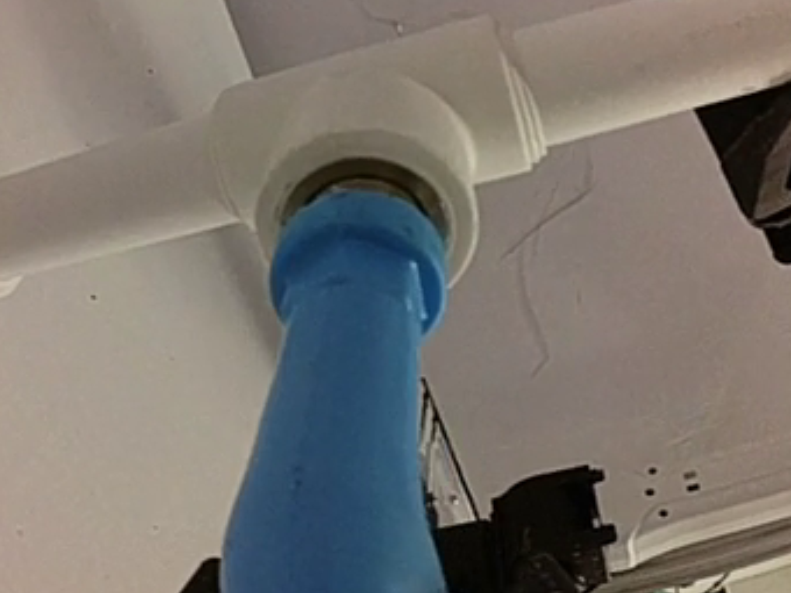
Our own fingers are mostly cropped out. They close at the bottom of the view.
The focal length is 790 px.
The end effector reaches the white tee at (x=361, y=140) with its fingertips after moving 0.2 inches to the left, 1.5 inches up and 2.2 inches forward.
